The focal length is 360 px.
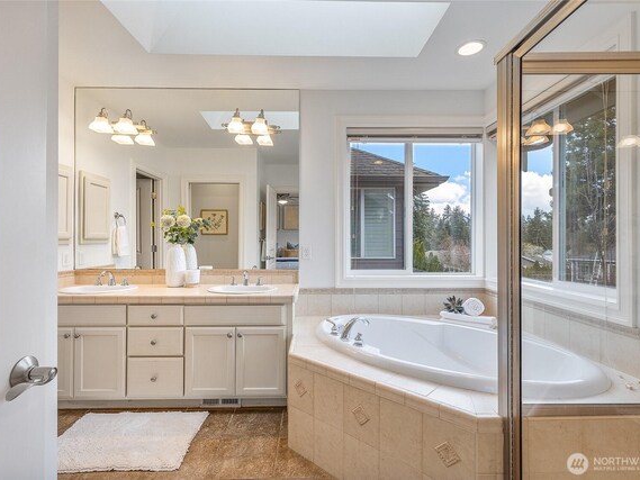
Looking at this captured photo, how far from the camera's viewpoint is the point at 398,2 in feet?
6.44

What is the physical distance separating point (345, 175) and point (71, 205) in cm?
219

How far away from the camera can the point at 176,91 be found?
2.80m

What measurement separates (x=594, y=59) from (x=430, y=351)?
1923mm

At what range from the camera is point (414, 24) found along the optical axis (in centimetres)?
218

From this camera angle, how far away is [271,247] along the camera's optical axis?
9.59 feet

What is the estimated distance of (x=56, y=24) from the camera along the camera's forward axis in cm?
87

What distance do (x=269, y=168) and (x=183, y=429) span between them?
1.95m

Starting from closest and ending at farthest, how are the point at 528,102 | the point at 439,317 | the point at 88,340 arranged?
the point at 528,102
the point at 88,340
the point at 439,317

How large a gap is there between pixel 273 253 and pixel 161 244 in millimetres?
925

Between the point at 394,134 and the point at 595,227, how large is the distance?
64.5 inches

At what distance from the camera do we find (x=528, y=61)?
146cm

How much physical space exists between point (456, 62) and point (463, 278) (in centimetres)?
163

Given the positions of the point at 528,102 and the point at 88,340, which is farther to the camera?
the point at 88,340

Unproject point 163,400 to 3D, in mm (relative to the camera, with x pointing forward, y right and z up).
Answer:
(2403, -1070, -1100)

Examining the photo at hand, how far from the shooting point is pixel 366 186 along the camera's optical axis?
2982 millimetres

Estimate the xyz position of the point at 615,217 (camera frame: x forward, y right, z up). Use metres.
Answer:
(1.57, 1.28, 0.10)

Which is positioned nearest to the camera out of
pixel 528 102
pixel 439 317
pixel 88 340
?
pixel 528 102

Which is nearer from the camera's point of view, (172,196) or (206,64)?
(206,64)

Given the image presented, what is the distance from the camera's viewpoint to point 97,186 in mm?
2836

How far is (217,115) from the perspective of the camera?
2886 mm

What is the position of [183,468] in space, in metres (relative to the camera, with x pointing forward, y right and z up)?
(1.82, -0.70, -1.18)

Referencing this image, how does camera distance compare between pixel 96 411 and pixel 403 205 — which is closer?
pixel 96 411
